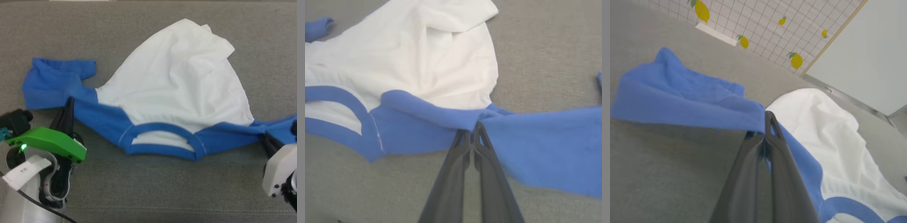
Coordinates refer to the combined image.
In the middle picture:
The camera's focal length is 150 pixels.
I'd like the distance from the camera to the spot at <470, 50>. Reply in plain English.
8.8 inches.
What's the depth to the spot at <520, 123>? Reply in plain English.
The spot at <520, 123> sits about 6.1 inches away.
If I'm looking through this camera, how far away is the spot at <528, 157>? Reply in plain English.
6.4 inches or so.
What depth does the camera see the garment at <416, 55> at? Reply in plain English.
The garment at <416, 55> sits about 8.9 inches away.
